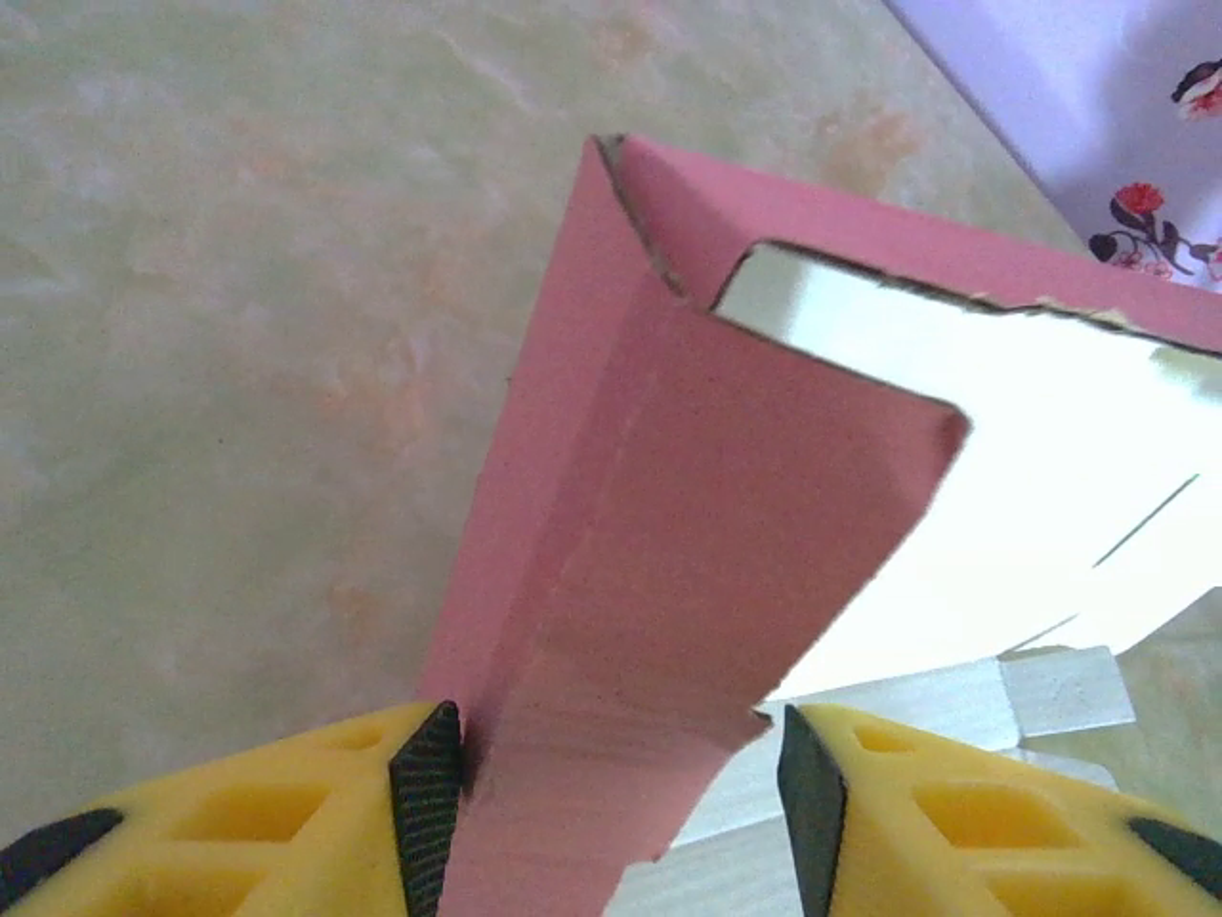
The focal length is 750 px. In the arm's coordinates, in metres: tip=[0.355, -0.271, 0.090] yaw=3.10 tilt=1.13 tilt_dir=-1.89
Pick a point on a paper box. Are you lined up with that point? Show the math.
Paper box: pixel (697, 486)
Going straight down, the gripper lands at: (619, 692)
Offset right in the picture ≈ -0.015 m, ignoring height (the point only appears right of the landing spot because of the viewpoint)
Offset up in the picture ≈ 0.006 m
Picture right, in the arm's axes = (cos(yaw), sin(yaw)) = (cos(3.10), sin(3.10)) = (-0.999, 0.042)
Picture up, in the arm's axes = (-sin(yaw), cos(yaw)) = (-0.042, -0.999)
Move = offset right × picture right + offset up × picture up = -0.015 × (-0.999, 0.042) + 0.006 × (-0.042, -0.999) = (0.015, -0.007) m
Target = tip + move = (0.355, -0.271) + (0.015, -0.007) = (0.370, -0.278) m
Length of the move = √(0.015² + (-0.007)²) = 0.017 m
Lined up (within 0.02 m)? 0.017 < 0.02, so yes
